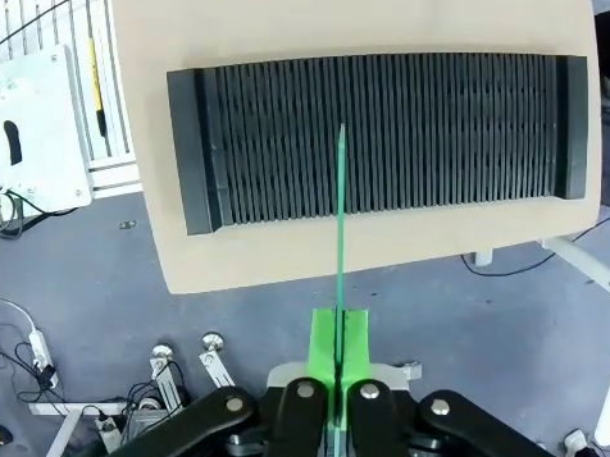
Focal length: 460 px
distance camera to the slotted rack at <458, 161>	50.9 centimetres
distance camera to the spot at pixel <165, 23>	46.9 centimetres
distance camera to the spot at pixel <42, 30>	57.8 centimetres
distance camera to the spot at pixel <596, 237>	156.0 centimetres
